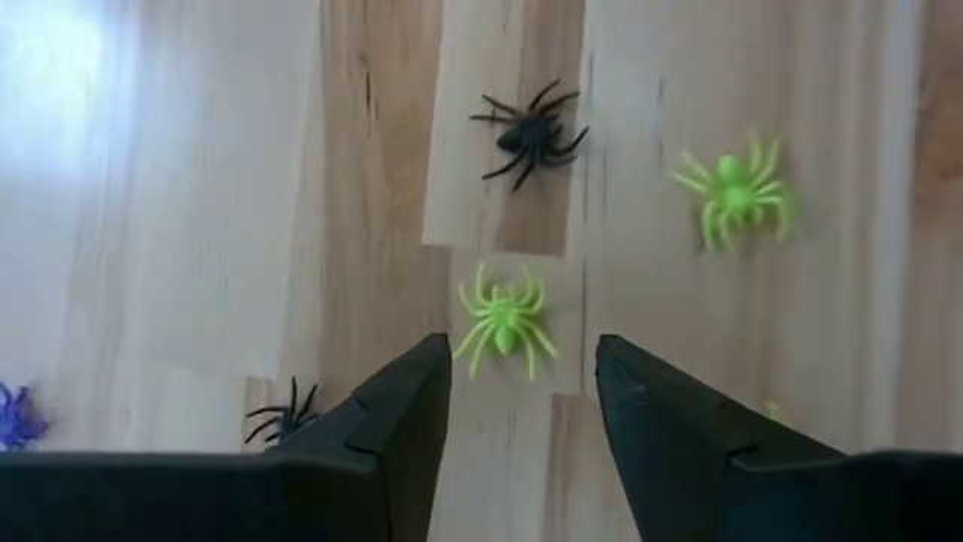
### Which way, and how far, should the hand shift sideways to be centered on the green spider at pixel (504, 319) in inches?
0.2 inches left

### Looking down the gripper's axis, how far ahead of the tips is the black spider at pixel (527, 139) in inches?
1.9 inches

### Is the black spider at pixel (527, 139) on the gripper's line, within 1 inch? True or false?
false

### How much reach is still needed along the approach axis to get level with the green spider at pixel (504, 319) in inches?
1.2 inches

